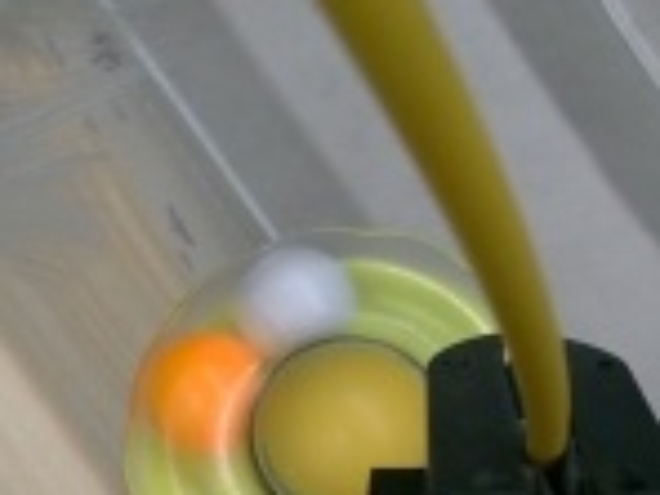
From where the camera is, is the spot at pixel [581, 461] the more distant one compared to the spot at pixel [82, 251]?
nope
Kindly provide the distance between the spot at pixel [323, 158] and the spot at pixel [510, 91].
about 10.6cm
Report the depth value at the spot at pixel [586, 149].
about 50.6cm
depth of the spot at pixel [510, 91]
about 50.6cm
